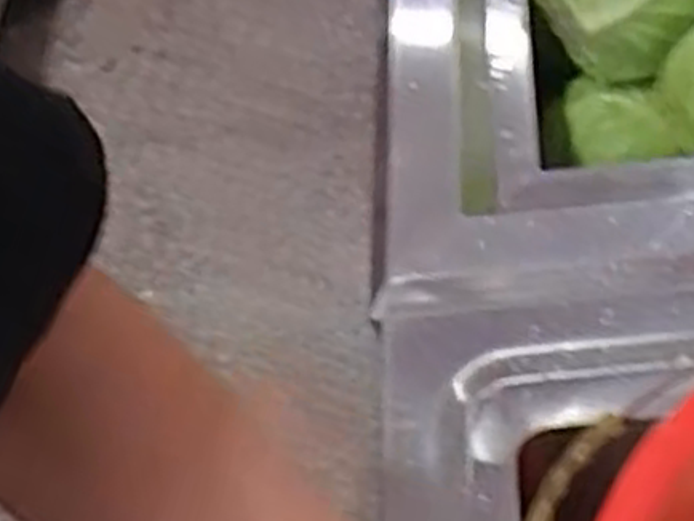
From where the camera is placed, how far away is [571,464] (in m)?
0.543

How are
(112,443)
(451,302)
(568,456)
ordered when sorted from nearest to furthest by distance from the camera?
(112,443), (568,456), (451,302)

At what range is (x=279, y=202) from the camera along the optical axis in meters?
1.719

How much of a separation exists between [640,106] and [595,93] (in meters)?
0.033

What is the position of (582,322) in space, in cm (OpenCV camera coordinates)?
(12.5, 3.3, 59.1)

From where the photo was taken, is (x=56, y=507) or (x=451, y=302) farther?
(x=451, y=302)

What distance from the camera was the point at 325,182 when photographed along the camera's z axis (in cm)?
168.3

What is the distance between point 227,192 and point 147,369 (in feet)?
4.705

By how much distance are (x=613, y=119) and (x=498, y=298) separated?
23.7cm

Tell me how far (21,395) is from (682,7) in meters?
0.505

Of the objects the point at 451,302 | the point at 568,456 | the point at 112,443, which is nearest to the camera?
the point at 112,443

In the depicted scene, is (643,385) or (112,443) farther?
(643,385)

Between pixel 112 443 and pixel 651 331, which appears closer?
pixel 112 443

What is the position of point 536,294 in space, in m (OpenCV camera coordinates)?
(0.102, 0.018, 0.602)

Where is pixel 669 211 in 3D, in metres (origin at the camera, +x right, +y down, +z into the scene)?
(0.179, -0.028, 0.614)

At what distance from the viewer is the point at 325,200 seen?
167.3cm

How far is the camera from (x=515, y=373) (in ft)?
1.917

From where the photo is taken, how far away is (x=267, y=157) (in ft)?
5.780

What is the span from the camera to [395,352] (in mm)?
600

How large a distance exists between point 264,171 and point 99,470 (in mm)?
1412

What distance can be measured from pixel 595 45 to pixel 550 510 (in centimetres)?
36.6

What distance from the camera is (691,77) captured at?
69.0 centimetres

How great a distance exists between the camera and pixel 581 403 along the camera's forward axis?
1.843ft
